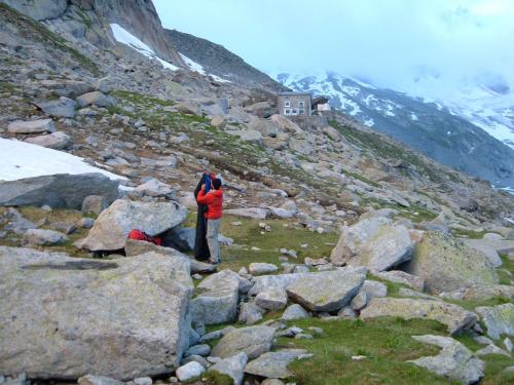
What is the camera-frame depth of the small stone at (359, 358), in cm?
937.5
